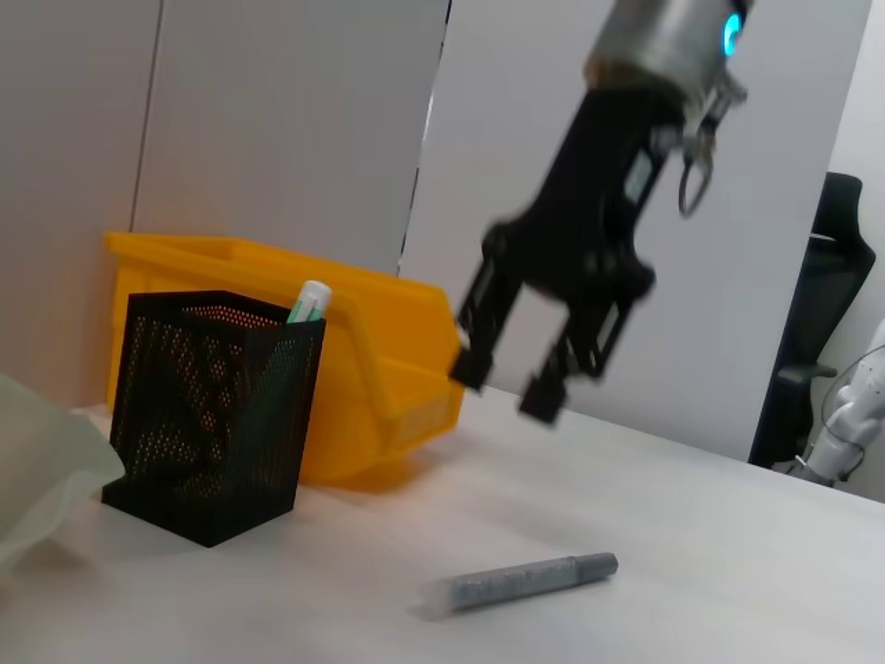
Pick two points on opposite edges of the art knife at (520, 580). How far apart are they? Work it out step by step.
Real span: about 1.6 cm
Endpoints: (517, 566), (524, 598)
Span in pixels = sqrt((524 - 517)^2 + (598 - 566)^2) = 33 px
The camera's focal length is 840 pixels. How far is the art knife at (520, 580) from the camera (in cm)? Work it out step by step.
Depth = focal length * real span / span in pixels = 840 * 1.6 / 33 = 40.7 cm
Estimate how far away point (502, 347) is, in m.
0.921
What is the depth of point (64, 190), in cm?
51.5
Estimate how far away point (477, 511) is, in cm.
52.9
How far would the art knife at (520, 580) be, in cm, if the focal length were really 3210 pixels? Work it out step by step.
Depth = focal length * real span / span in pixels = 3210 * 1.6 / 33 = 155.6 cm
